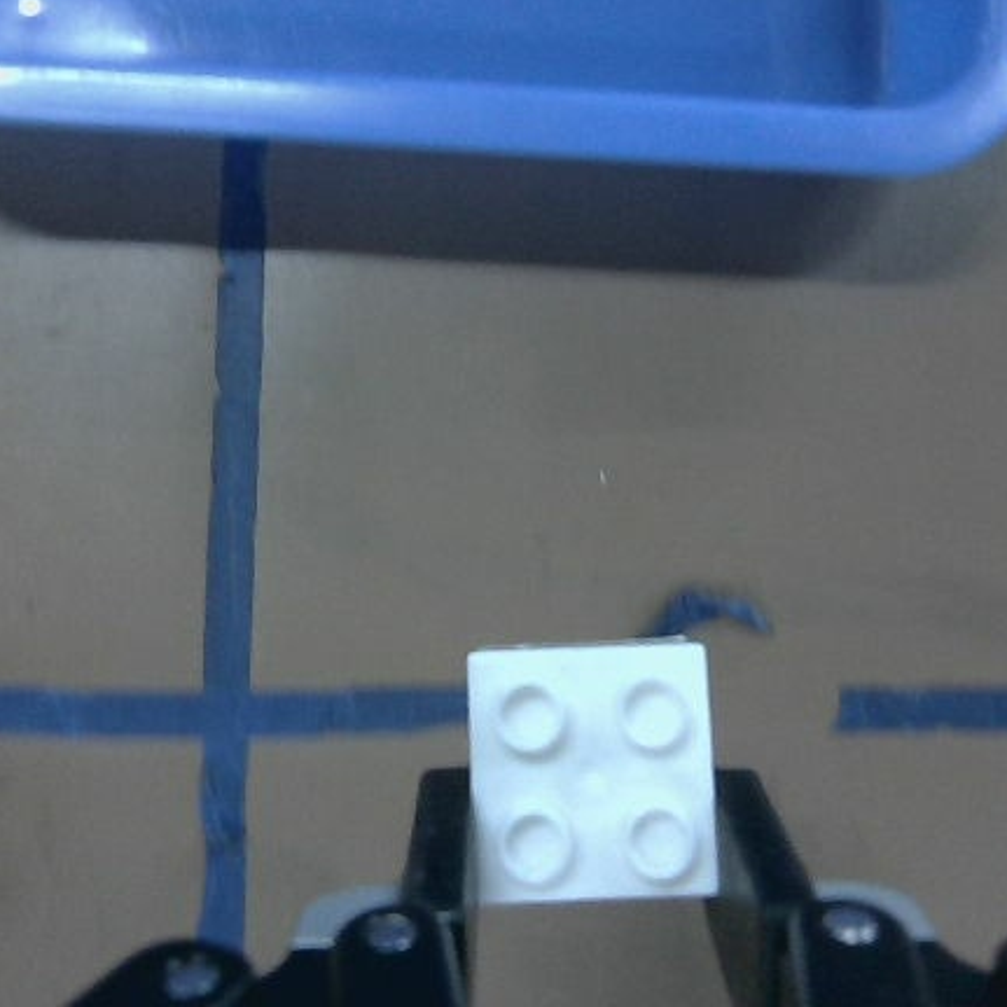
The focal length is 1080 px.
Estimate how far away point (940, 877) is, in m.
0.240
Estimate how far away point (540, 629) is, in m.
0.241
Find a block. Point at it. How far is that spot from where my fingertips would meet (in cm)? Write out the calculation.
Where the fingertips would meet: at (591, 845), depth ~ 16.0 cm
Block: at (589, 737), depth ~ 13.8 cm
Forward = object depth - fingertip depth = 13.8 - 16.0 = -2.2 cm
Right of the fingertips ~ -0.2 cm
Down from the fingertips ~ -2.2 cm
Distance = sqrt(forward**2 + right**2 + down**2) = sqrt((-2.2)**2 + (-0.2)**2 + (-2.2)**2) = 3.1 cm
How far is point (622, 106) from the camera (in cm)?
22.3
